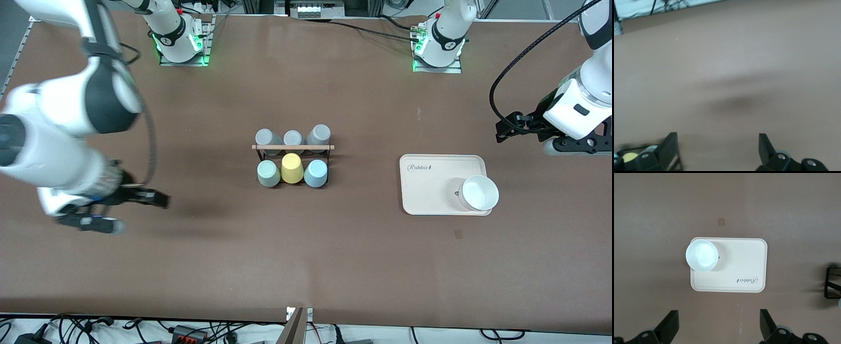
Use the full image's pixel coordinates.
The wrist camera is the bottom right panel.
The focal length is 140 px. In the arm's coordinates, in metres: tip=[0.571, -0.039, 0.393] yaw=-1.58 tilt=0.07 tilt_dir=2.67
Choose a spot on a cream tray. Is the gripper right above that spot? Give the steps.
Cream tray: at (756, 265)
Where the gripper would land: (729, 260)
Gap right in the picture ≈ 0.110 m
Gap up in the picture ≈ -0.022 m
Picture right, in the arm's axes = (cos(yaw), sin(yaw)) = (cos(-1.58), sin(-1.58)) = (-0.009, -1.000)
Picture up, in the arm's axes = (-sin(yaw), cos(yaw)) = (1.000, -0.009)
Move = gap right × picture right + gap up × picture up = 0.110 × (-0.009, -1.000) + (-0.022) × (1.000, -0.009) = (-0.023, -0.110) m
Goal = tip + move = (0.571, -0.039) + (-0.023, -0.110) = (0.548, -0.149) m
Length of the move = √((-0.023)² + (-0.110)²) = 0.112 m
Lined up (within 0.02 m)? 0.112 ≥ 0.02, so no
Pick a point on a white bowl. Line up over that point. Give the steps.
White bowl: at (701, 256)
Where the gripper would land: (729, 260)
Gap right in the picture ≈ -0.107 m
Gap up in the picture ≈ 0.023 m
Picture right, in the arm's axes = (cos(yaw), sin(yaw)) = (cos(-1.58), sin(-1.58)) = (-0.009, -1.000)
Picture up, in the arm's axes = (-sin(yaw), cos(yaw)) = (1.000, -0.009)
Move = gap right × picture right + gap up × picture up = -0.107 × (-0.009, -1.000) + 0.023 × (1.000, -0.009) = (0.024, 0.107) m
Goal = tip + move = (0.571, -0.039) + (0.024, 0.107) = (0.595, 0.068) m
Length of the move = √(0.024² + 0.107²) = 0.110 m
Lined up before the move (within 0.02 m)? 0.110 ≥ 0.02, so no
